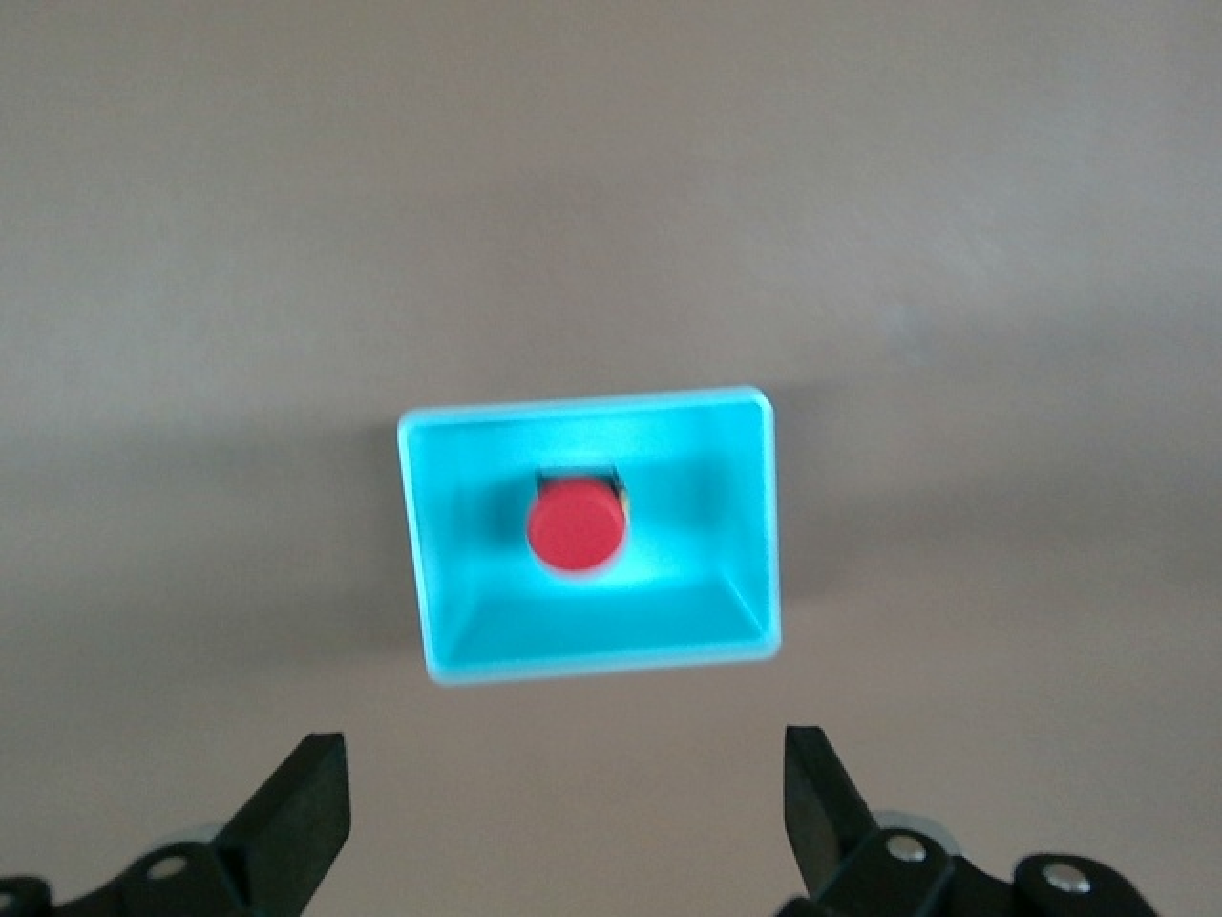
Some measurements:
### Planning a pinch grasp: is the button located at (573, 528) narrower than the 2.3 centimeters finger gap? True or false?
false

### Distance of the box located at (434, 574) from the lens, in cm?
30.1

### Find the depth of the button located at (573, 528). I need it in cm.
27.6

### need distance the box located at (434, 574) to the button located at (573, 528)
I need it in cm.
6.7

